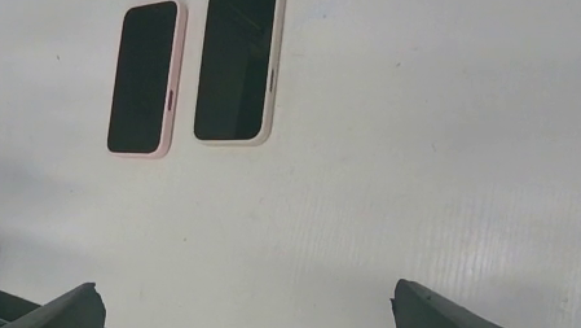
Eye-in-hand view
The range from the camera to the phone located at [152, 46] is 482 mm.
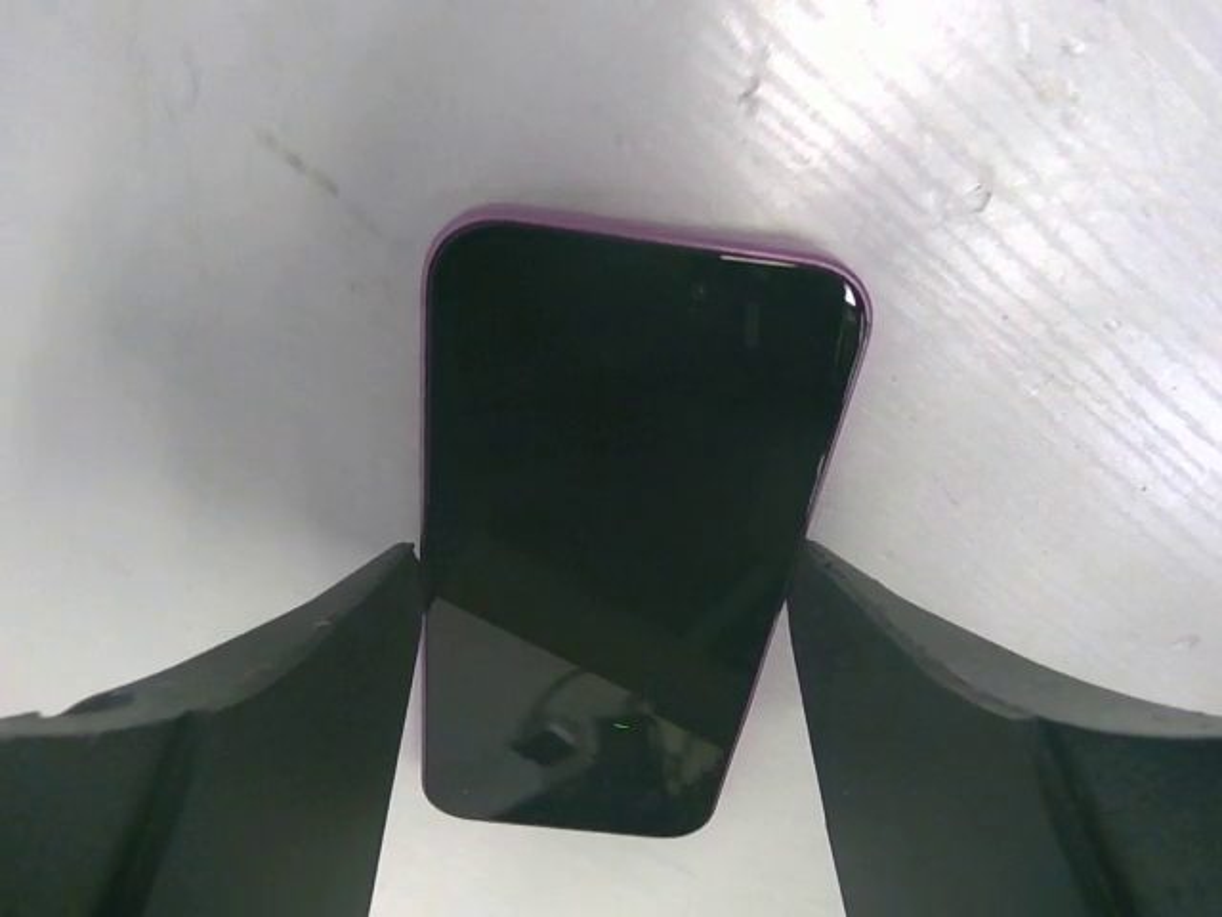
The range from the camera to the phone located at [638, 386] is 123 mm.
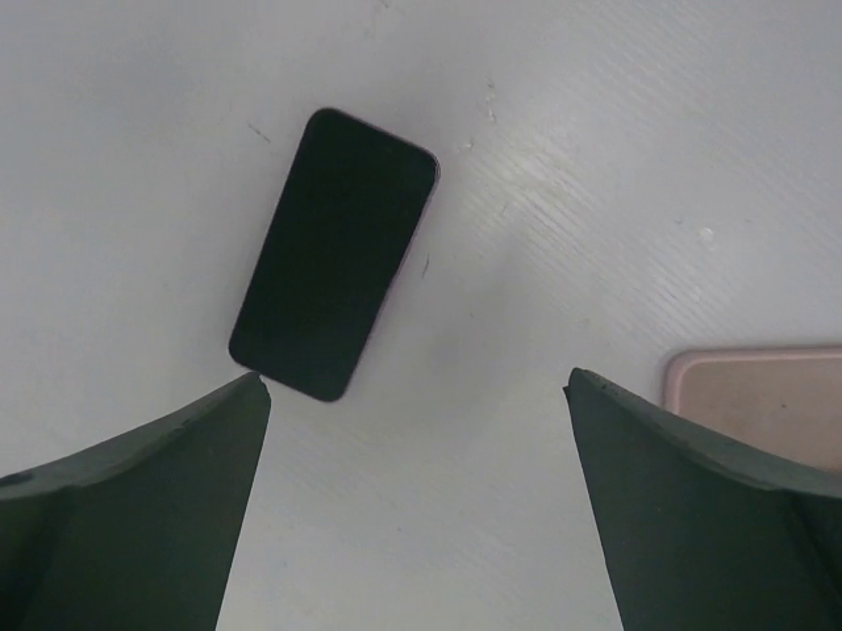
The range from the camera to the phone located at [358, 189] is 263 mm.
